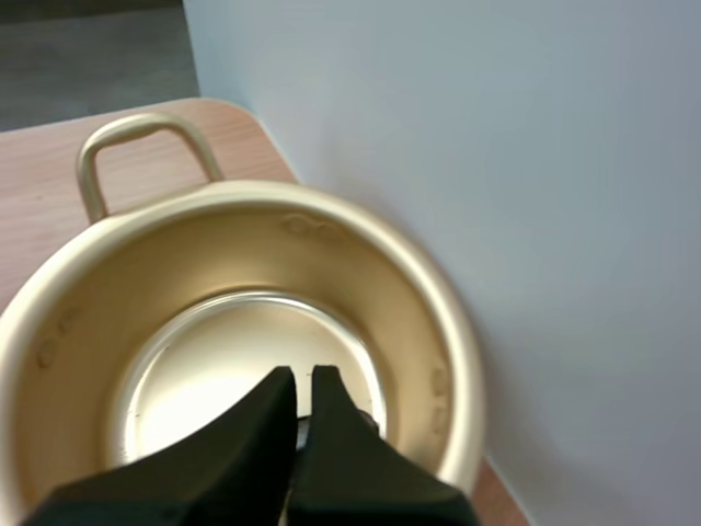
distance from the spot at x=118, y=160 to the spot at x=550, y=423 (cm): 28.8
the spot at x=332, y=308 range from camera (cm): 21.5
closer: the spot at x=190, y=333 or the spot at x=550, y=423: spot at x=550, y=423
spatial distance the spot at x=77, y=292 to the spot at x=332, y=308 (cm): 11.0
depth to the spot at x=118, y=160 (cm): 27.7
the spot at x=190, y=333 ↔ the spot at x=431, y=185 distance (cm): 13.4
